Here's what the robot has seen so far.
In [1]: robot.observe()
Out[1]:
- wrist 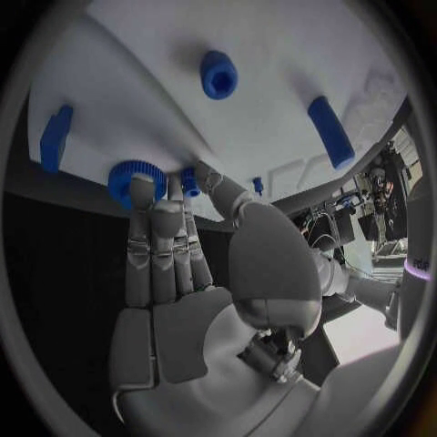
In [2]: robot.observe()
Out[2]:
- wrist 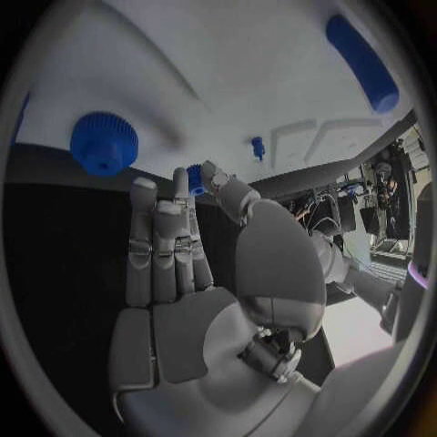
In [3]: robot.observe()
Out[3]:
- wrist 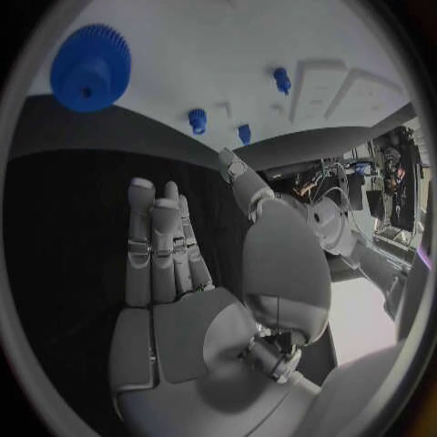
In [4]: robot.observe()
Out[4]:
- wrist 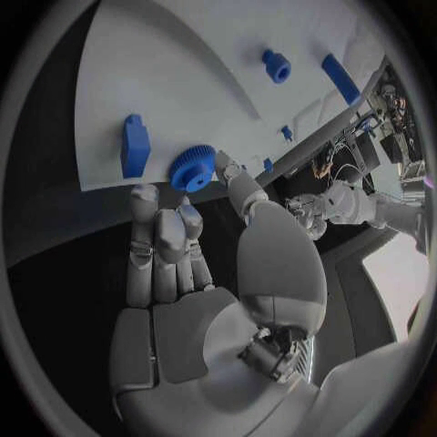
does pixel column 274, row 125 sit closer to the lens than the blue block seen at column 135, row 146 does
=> Nope
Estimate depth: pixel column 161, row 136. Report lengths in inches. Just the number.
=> 3.2
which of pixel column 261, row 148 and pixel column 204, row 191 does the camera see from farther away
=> pixel column 204, row 191
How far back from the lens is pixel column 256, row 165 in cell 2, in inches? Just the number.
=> 7.7
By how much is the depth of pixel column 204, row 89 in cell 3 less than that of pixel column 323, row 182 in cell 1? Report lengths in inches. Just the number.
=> 5.3
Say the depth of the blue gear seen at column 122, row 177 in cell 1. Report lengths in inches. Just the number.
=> 3.3
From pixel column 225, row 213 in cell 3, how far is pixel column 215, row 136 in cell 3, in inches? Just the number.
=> 37.6
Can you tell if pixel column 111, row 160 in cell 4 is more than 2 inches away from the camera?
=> Yep
